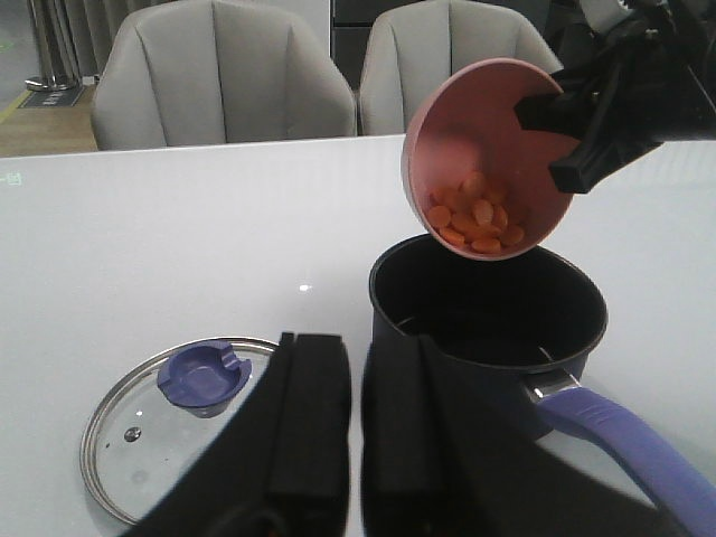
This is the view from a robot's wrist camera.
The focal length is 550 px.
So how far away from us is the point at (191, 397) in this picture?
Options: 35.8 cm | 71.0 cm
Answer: 35.8 cm
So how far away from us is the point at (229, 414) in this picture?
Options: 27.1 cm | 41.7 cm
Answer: 41.7 cm
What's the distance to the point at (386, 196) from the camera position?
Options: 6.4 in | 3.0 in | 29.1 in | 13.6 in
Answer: 29.1 in
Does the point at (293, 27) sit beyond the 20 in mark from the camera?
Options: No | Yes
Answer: Yes
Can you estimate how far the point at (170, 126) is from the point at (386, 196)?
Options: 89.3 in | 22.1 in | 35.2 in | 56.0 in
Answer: 22.1 in
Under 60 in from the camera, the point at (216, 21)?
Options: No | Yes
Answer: Yes
